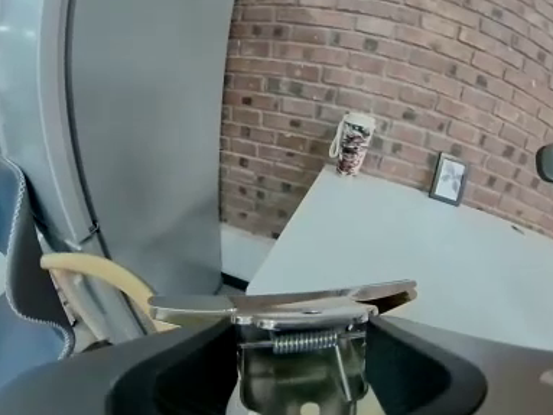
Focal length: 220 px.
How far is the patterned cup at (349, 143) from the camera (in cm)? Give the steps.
Actual span ≈ 17.3 cm
Edge pixels: (339, 171), (362, 113)
Span in the image = √((362 - 339)² + (171 - 113)²) = 62 px
Depth = focal length · actual span / span in the image = 220 · 17.3 / 62 = 61.4 cm
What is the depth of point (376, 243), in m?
0.383
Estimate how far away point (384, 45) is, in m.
0.515
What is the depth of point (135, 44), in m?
0.291
